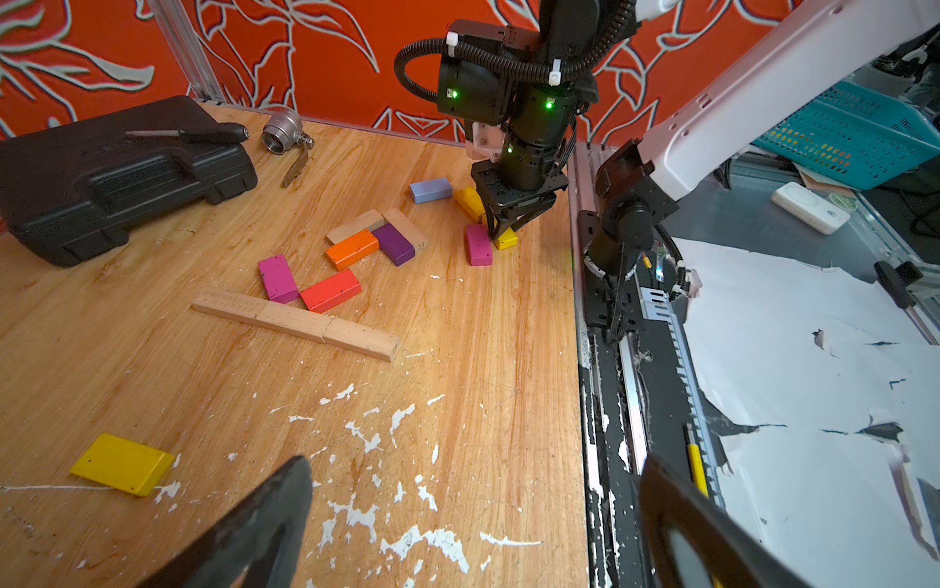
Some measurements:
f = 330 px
Reading the scene right to left like a line of text, which comes first, the yellow block @ (x=122, y=464) or the orange block @ (x=350, y=250)? Answer: the orange block
If the yellow block @ (x=122, y=464) is towed to the left on screen, is it being pulled toward the purple block @ (x=275, y=272)? Answer: no
Seen from the camera, to align the gripper with the orange block @ (x=350, y=250), should I move the orange block @ (x=350, y=250) right or left? Answer: right
Suppose a person claims the yellow block @ (x=122, y=464) is closer to the lens than the purple block @ (x=275, y=272). Is that person wrong or right? Answer: right
